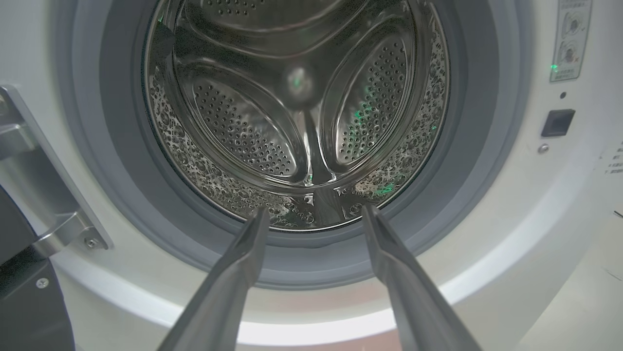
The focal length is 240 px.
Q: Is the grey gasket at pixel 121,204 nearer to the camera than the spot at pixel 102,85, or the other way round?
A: The spot at pixel 102,85.
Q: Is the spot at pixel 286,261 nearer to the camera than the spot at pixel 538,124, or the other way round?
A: The spot at pixel 538,124.
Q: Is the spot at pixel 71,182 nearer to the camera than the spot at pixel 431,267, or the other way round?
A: The spot at pixel 71,182.
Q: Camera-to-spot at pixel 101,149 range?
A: 0.15 meters.
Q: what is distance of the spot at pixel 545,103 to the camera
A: 0.15 meters.
